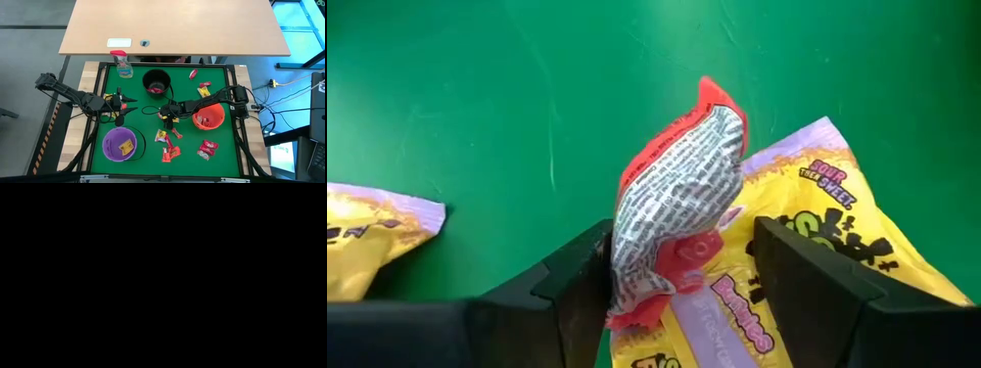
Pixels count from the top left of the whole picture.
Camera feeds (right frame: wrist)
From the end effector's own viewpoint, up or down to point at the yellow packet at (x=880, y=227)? up
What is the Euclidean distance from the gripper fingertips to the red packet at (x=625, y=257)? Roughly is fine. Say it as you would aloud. thirty-one millimetres
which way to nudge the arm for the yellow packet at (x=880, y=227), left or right right
